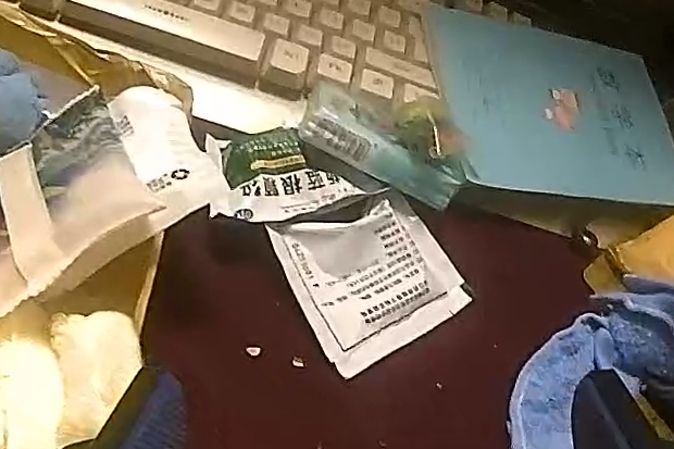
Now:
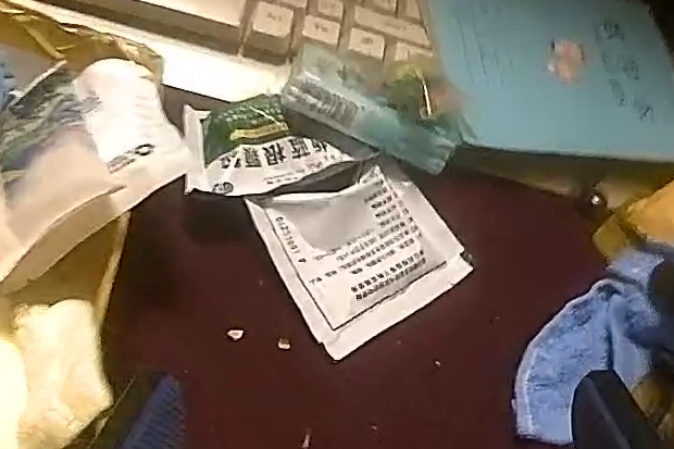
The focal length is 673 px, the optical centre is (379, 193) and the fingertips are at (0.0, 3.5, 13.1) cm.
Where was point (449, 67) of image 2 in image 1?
[454, 110]
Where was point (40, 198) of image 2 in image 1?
[82, 215]
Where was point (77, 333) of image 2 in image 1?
[117, 343]
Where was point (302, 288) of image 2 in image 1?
[316, 310]
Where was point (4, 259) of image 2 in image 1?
[47, 270]
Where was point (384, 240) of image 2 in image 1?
[391, 269]
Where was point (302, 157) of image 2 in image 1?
[317, 188]
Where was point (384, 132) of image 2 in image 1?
[395, 169]
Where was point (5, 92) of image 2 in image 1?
[39, 112]
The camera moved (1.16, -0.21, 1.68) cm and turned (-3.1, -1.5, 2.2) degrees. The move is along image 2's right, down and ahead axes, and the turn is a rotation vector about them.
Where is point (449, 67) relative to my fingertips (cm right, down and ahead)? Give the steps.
Match in image 1: (454, 110)
Lens distortion: small
Corrected for the turn = (454, 110) rotated by (3.1, 1.5, -2.2) degrees = (469, 69)
Shift in x = 469 - 449 = 20 px
Pixels from centre = 469 - 379 = 90 px
Depth = (focal length × move right - pixels from centre × move ahead) / shift = (673 × 1.16 - 90 × 1.68) / 20 = (780.68 - 151.2) / 20 = 629.48 / 20 = 31.5 cm
Right of the camera = (x - centre x) × depth / focal length = (449 - 379) × 31.5 / 673 = 3.3 cm
Down from the camera = (y - centre y) × depth / focal length = (67 - 193) × 31.5 / 673 = -5.9 cm
From the fingertips = (right, down, depth) - fingertips = (3.3, -5.9, 31.5) - (0.0, 3.5, 13.1) = (3.3, -9.4, 18.4) cm
Between the fingers? no
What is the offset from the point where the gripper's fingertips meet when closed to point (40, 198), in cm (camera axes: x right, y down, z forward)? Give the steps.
Match in image 1: (82, 215)
Lens distortion: too large to triangulate
Depth ≈ 16.9 cm
Right of the camera ≈ -9.4 cm
Down from the camera ≈ 0.1 cm
From the fingertips = (right, down, depth) - fingertips = (-9.4, 0.1, 16.9) - (0.0, 3.5, 13.1) = (-9.4, -3.4, 3.8) cm
Between the fingers? no
